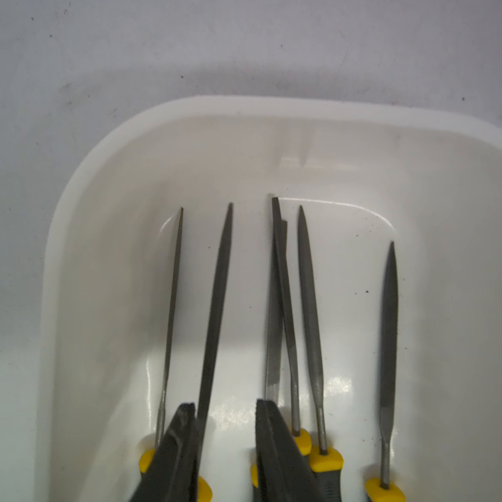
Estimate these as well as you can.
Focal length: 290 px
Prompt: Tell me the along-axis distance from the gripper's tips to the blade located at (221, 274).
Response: 6.5cm ahead.

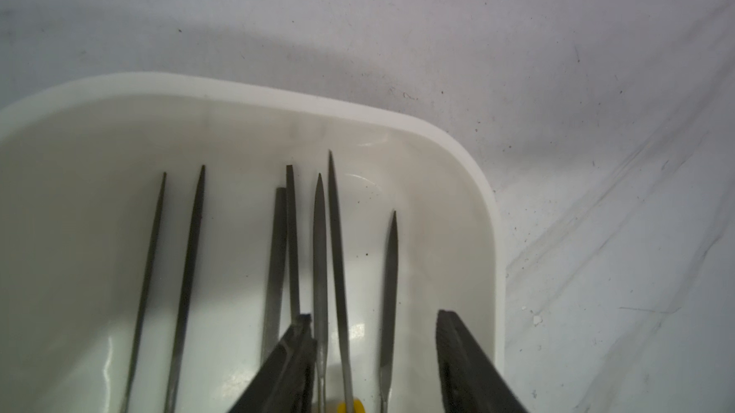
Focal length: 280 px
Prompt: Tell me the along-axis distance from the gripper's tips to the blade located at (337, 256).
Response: 5.3cm ahead.

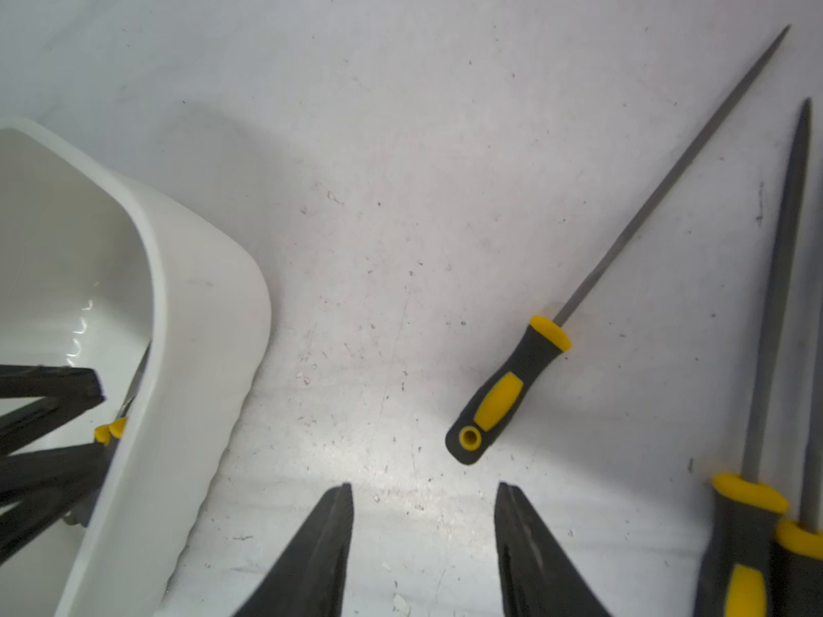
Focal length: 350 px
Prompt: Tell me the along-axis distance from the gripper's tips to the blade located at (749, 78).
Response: 7.9cm ahead.

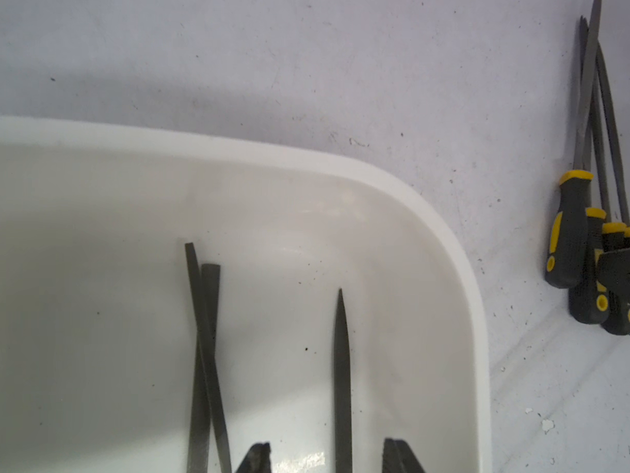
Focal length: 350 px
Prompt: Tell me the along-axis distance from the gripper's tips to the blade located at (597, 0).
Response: 20.4cm ahead.

